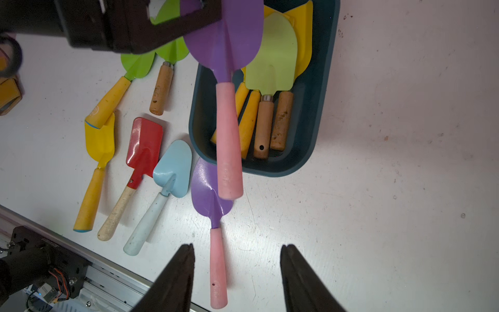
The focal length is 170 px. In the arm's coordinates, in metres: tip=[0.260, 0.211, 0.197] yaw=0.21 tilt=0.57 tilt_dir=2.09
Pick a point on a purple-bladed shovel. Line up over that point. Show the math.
Purple-bladed shovel: at (224, 44)
Spot straight below the gripper: (265, 199)
Offset right in the picture ≈ -0.027 m
Offset up in the picture ≈ 0.150 m
Picture right, in the arm's axes = (cos(yaw), sin(yaw)) = (cos(0.21), sin(0.21)) = (0.978, 0.208)
Picture up, in the arm's axes = (-sin(yaw), cos(yaw)) = (-0.208, 0.978)
Move = offset right × picture right + offset up × picture up = -0.027 × (0.978, 0.208) + 0.150 × (-0.208, 0.978) = (-0.058, 0.141) m
Target = tip + move = (0.260, 0.211) + (-0.058, 0.141) = (0.202, 0.352) m
Distance to move = √((-0.058)² + 0.141²) = 0.152 m
Already lined up (within 0.02 m)? 0.152 ≥ 0.02, so no
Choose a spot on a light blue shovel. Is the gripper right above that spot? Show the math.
Light blue shovel: at (172, 170)
Spot straight below the gripper: (265, 199)
Offset right in the picture ≈ -0.159 m
Offset up in the picture ≈ 0.041 m
Picture right, in the arm's axes = (cos(yaw), sin(yaw)) = (cos(0.21), sin(0.21)) = (0.978, 0.208)
Picture up, in the arm's axes = (-sin(yaw), cos(yaw)) = (-0.208, 0.978)
Move = offset right × picture right + offset up × picture up = -0.159 × (0.978, 0.208) + 0.041 × (-0.208, 0.978) = (-0.164, 0.007) m
Target = tip + move = (0.260, 0.211) + (-0.164, 0.007) = (0.096, 0.218) m
Distance to move = √((-0.164)² + 0.007²) = 0.164 m
Lined up (within 0.02 m)? 0.164 ≥ 0.02, so no
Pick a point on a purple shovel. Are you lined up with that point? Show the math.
Purple shovel: at (212, 207)
Spot straight below the gripper: (265, 199)
Offset right in the picture ≈ -0.088 m
Offset up in the picture ≈ -0.015 m
Picture right, in the arm's axes = (cos(yaw), sin(yaw)) = (cos(0.21), sin(0.21)) = (0.978, 0.208)
Picture up, in the arm's axes = (-sin(yaw), cos(yaw)) = (-0.208, 0.978)
Move = offset right × picture right + offset up × picture up = -0.088 × (0.978, 0.208) + (-0.015) × (-0.208, 0.978) = (-0.083, -0.033) m
Target = tip + move = (0.260, 0.211) + (-0.083, -0.033) = (0.177, 0.178) m
Distance to move = √((-0.083)² + (-0.033)²) = 0.089 m
Lined up (within 0.02 m)? 0.089 ≥ 0.02, so no
